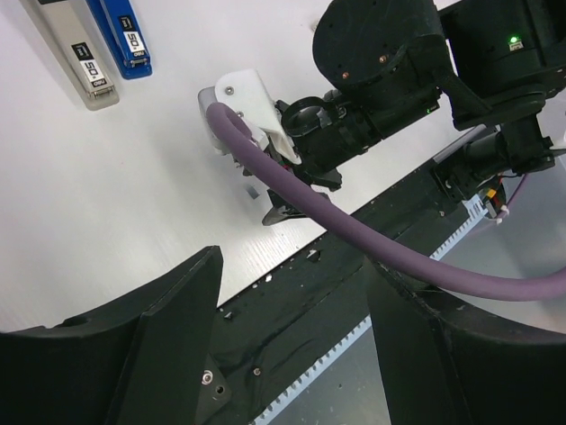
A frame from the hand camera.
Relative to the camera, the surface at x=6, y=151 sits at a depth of 32 cm.
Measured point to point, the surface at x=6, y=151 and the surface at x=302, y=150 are 27 cm apart.
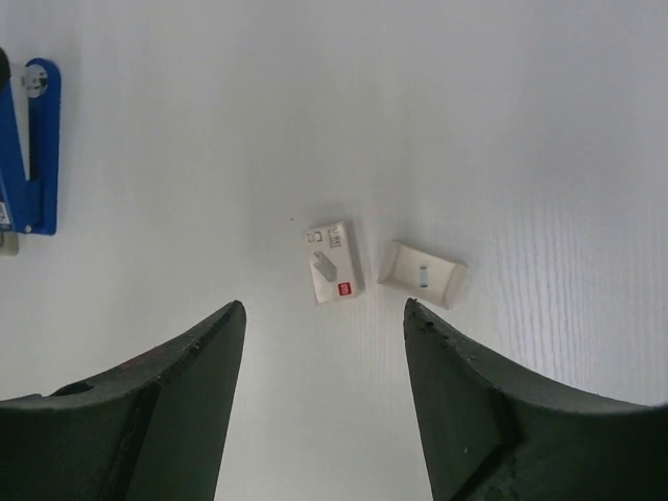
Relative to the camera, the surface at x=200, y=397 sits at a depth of 10 cm.
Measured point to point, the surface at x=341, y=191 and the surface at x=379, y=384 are 14 cm apart.
